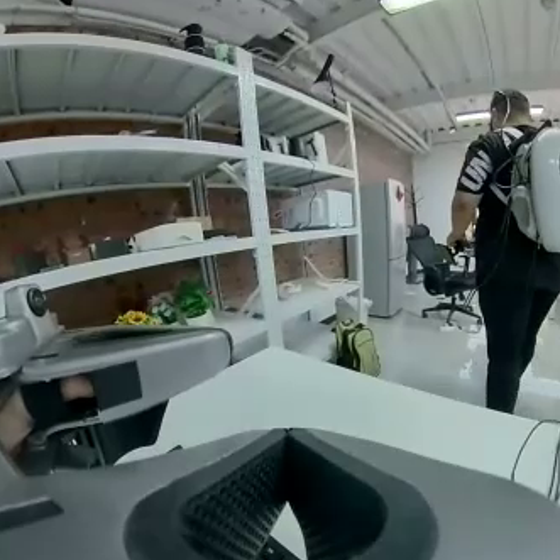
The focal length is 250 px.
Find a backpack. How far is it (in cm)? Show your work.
Location: (356, 345)
Opposite edges: (335, 349), (375, 347)
Span in the image = sqrt((375 - 335)**2 + (349 - 347)**2) = 40 px
Real span ~ 28.4 cm
Distance from the camera = focal length * real span / span in the image = 250 * 28.4 / 40 = 177.5 cm
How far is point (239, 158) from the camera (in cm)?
106.3
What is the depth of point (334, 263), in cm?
286.2
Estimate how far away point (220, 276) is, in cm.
181.8
